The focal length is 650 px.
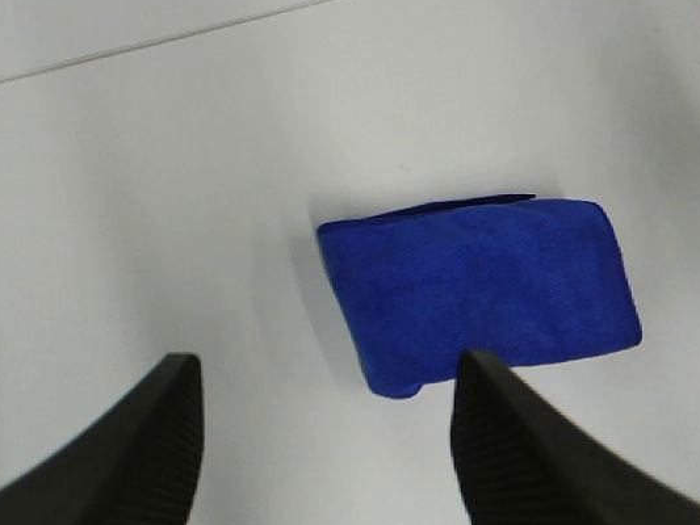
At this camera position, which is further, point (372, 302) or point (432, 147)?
point (432, 147)

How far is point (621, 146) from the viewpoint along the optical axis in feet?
1.54

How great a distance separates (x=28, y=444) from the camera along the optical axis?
365mm

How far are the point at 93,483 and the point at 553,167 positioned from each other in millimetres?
428

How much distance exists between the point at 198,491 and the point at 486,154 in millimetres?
283

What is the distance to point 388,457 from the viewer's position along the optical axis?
0.41m

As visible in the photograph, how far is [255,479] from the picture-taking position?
0.39 m

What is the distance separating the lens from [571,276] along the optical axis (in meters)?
0.40

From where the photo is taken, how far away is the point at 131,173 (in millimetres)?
394

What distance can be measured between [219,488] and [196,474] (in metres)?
0.29

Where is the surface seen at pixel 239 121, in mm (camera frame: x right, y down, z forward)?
(-71, -91, 412)

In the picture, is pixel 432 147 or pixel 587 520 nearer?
pixel 587 520

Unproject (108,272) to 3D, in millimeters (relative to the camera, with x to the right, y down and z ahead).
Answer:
(-144, 6, 385)

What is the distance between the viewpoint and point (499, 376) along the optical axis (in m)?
0.11

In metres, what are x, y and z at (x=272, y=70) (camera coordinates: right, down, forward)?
(-0.051, -0.127, 0.421)

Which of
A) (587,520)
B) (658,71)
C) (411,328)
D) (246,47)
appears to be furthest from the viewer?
(658,71)

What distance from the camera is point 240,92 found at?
415 millimetres

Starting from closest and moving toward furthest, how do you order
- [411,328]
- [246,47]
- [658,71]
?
1. [411,328]
2. [246,47]
3. [658,71]

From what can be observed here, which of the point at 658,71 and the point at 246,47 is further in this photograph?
the point at 658,71

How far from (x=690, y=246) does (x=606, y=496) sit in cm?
45.1

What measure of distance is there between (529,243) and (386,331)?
0.10 m

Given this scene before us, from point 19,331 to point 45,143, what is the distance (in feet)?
0.37

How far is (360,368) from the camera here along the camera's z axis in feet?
1.34
